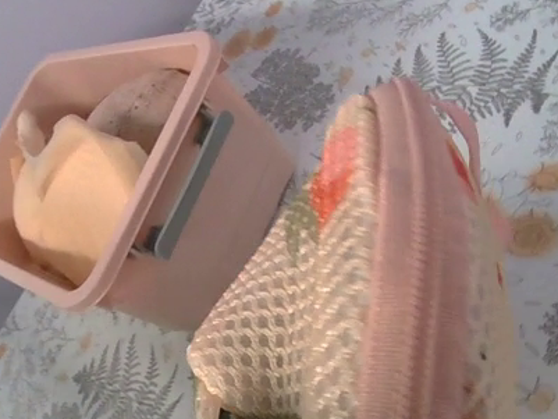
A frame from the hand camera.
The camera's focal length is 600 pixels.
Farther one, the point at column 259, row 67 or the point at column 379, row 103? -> The point at column 259, row 67 is further away.
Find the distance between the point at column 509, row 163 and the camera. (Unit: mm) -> The depth is 404 mm.
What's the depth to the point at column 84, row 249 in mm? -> Depth: 455 mm.
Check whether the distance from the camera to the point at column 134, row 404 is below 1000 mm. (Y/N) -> Y
